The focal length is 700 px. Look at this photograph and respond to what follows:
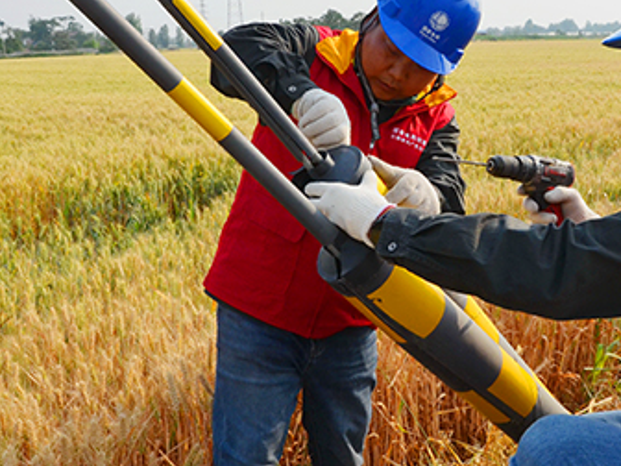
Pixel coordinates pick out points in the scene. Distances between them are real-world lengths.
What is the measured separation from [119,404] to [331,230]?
1.63 metres

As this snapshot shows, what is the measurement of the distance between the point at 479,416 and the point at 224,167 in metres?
6.38

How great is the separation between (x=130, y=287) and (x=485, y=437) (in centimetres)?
270

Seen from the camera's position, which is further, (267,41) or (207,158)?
(207,158)

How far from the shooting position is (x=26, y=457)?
2.95 m

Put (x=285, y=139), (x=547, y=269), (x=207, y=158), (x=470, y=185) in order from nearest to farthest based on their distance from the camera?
1. (x=547, y=269)
2. (x=285, y=139)
3. (x=470, y=185)
4. (x=207, y=158)

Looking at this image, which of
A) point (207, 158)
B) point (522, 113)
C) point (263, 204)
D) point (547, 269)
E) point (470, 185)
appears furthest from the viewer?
point (522, 113)

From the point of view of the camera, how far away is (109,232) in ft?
24.6

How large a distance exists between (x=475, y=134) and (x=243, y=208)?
31.2 ft

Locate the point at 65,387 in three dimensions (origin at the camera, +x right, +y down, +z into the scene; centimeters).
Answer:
(-112, 72, 345)

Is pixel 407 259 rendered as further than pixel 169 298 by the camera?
No

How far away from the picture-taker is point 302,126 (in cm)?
224

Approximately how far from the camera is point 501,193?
6.36 m

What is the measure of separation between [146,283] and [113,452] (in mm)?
2295

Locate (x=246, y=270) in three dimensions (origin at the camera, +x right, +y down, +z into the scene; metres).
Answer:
(-0.22, 0.13, 2.49)

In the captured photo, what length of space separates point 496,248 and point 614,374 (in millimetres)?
2629

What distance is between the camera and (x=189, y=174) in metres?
8.74

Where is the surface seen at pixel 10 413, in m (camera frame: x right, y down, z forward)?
(-1.19, 0.72, 3.02)

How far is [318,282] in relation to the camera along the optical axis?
8.03ft

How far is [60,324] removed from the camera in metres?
4.28

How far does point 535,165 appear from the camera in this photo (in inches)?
104

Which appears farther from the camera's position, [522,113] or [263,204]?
[522,113]

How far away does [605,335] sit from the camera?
12.5 ft
